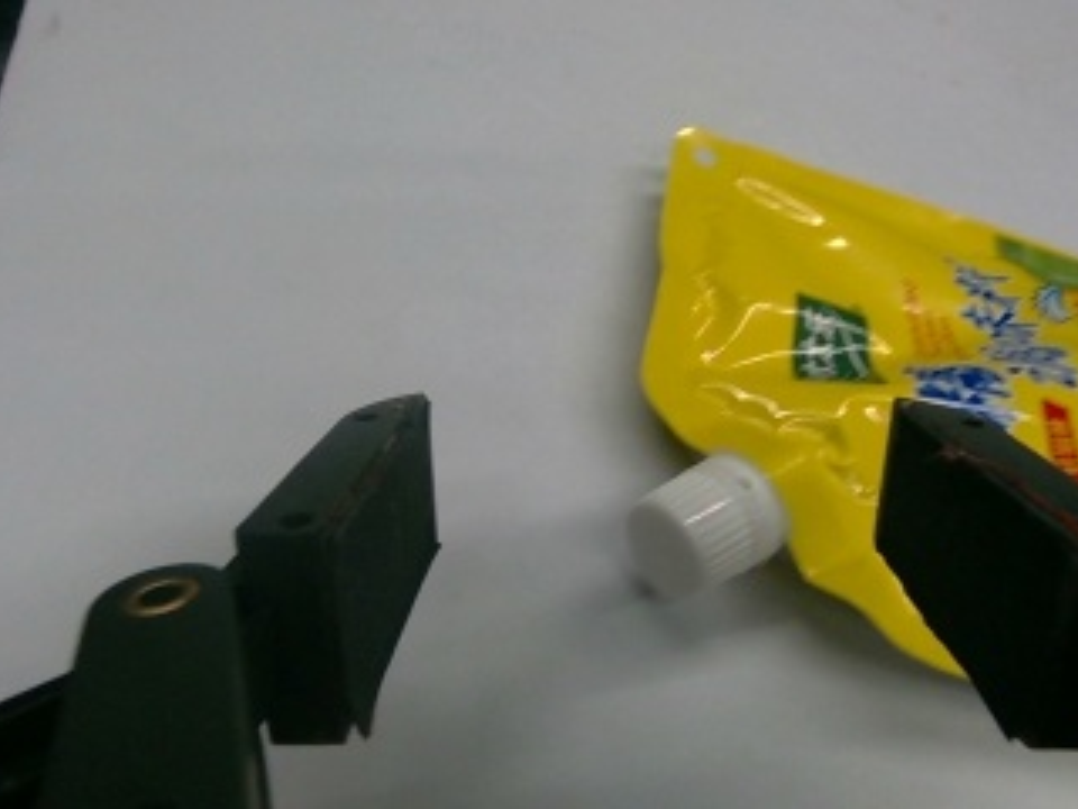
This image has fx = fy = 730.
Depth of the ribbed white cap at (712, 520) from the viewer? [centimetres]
12.9 cm
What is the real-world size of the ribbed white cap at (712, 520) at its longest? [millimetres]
29 mm
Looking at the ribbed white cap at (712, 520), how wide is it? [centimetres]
2.0 cm
